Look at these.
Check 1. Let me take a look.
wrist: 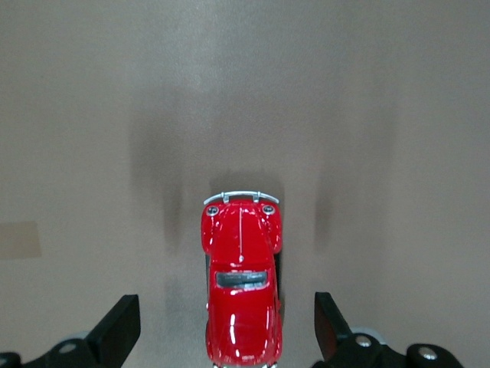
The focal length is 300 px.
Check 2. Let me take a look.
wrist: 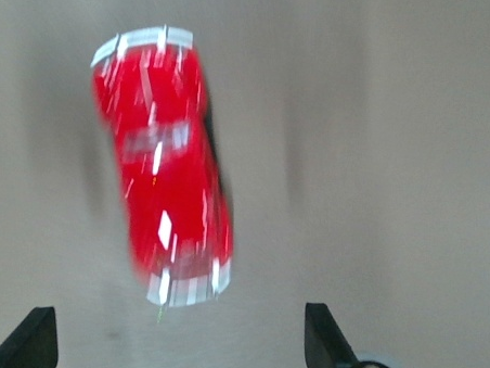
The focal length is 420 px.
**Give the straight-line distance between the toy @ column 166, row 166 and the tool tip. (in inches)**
roughly 2.3 inches

